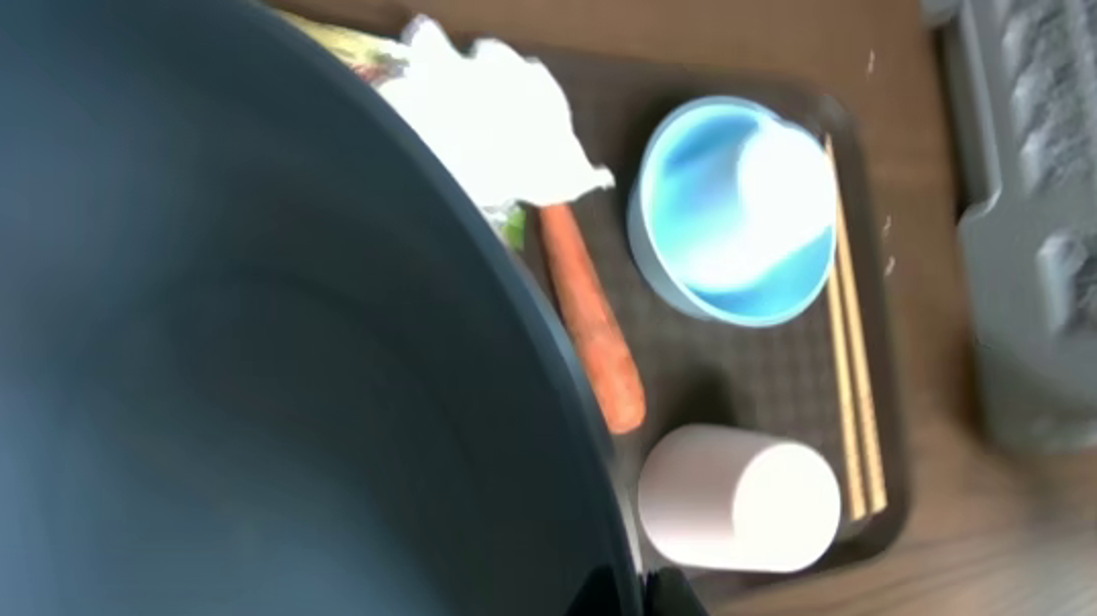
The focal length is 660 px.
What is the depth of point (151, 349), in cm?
12.5
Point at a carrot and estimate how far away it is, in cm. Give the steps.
Position in the image: (586, 306)
Endpoints: (544, 209), (634, 426)
Apparent size = √((634 - 544)² + (426 - 209)²) = 235 px
Physical size ≈ 11.5 cm
Depth = focal length × physical size / apparent size = 660 × 11.5 / 235 = 32.3 cm
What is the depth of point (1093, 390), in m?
0.401
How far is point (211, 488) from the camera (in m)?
0.130
